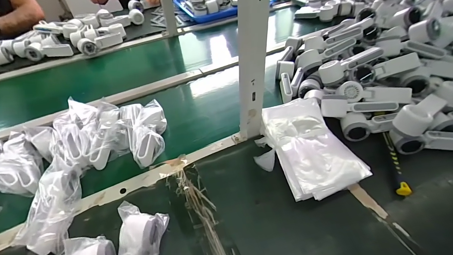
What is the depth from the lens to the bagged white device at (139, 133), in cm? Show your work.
Edges: (125, 105), (150, 165)
Real size parallel to the image plane ≈ 16.5 cm
Size in pixels = √((150 - 125)² + (165 - 105)²) = 65 px
Focal length ≈ 240 px
Distance from the camera = focal length · real size / size in pixels = 240 · 16.5 / 65 = 60.9 cm
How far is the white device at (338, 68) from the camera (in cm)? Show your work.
Edges: (319, 75), (383, 53)
Real size parallel to the image plane ≈ 18.5 cm
Size in pixels = √((383 - 319)² + (75 - 53)²) = 68 px
Distance from the camera = focal length · real size / size in pixels = 240 · 18.5 / 68 = 65.3 cm
